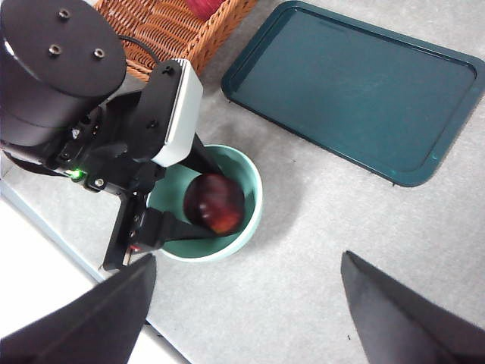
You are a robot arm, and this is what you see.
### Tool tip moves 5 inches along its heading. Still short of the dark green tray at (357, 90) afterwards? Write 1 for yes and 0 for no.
1

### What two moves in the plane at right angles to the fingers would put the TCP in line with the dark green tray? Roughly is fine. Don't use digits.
five inches to the right and one inch up

